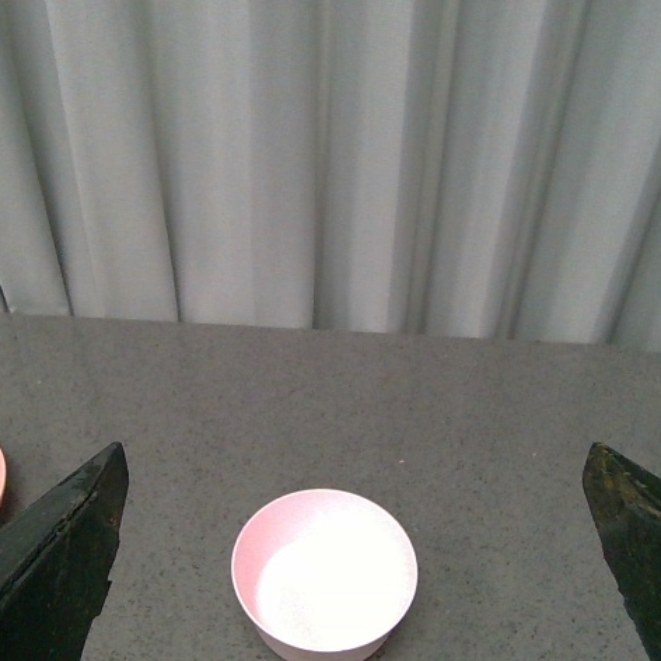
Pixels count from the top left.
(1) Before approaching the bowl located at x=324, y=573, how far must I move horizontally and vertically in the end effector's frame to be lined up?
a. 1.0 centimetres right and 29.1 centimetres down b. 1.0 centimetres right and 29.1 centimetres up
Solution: a
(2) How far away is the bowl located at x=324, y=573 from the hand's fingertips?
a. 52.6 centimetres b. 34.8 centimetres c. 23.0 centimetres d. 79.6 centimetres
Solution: b
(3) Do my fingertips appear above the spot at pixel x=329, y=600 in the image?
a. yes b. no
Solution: a
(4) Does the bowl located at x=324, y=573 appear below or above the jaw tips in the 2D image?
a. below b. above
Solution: a
